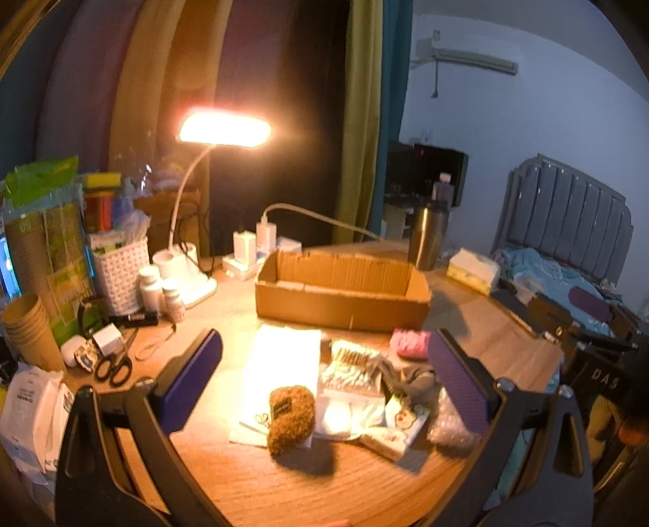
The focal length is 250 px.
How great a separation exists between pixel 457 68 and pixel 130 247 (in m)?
2.565

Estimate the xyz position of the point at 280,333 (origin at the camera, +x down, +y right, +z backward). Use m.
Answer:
(0.103, -0.061, -0.344)

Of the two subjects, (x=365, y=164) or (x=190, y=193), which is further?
(x=365, y=164)

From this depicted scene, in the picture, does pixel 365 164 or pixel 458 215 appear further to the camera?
pixel 458 215

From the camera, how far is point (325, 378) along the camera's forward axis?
247 millimetres

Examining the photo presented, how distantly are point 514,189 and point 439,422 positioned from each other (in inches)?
85.10

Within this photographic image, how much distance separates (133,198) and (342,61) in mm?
1096

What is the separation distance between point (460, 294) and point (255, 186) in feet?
2.474

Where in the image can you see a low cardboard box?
(343, 290)

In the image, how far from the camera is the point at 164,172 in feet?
1.343

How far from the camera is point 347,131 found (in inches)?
37.41

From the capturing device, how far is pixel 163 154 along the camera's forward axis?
1.356ft

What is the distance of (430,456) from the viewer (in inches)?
6.96

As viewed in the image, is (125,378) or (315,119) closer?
(125,378)

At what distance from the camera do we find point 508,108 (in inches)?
53.43

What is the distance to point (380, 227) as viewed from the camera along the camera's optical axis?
4.258 feet

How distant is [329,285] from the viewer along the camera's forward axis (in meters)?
0.462

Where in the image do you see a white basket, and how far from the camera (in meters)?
(122, 276), 0.285 meters

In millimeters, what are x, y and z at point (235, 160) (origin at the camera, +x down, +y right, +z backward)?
(-351, -297, -767)

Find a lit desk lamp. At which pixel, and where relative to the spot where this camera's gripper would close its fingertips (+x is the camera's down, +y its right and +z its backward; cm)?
(225, 130), offset (-19.6, -11.8, -12.6)
